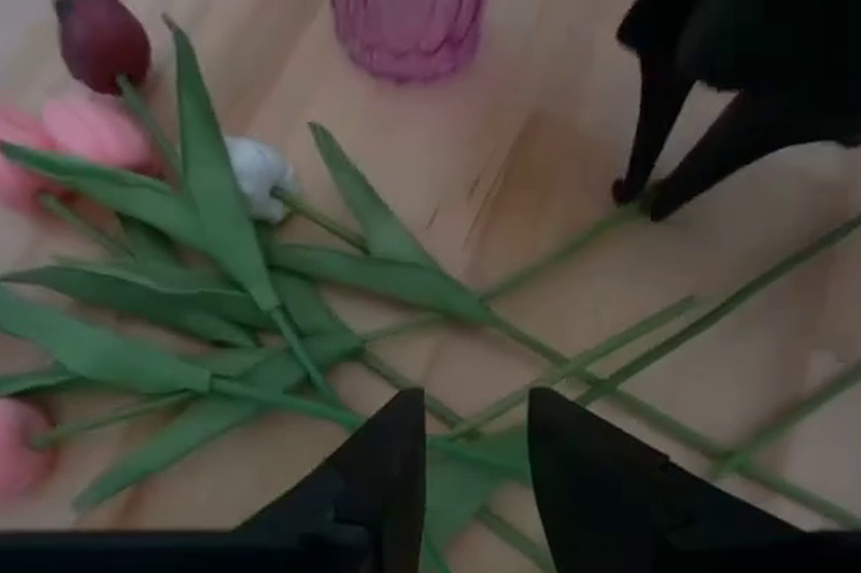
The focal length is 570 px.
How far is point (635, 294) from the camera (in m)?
0.23
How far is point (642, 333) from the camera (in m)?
0.23
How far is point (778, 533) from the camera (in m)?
0.06
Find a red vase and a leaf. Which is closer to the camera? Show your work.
Red vase: pixel (407, 32), depth ~ 25.2 cm
Leaf: pixel (411, 283), depth ~ 21.8 cm
Compare the depths: 21.8 < 25.2
Closer to the camera: leaf
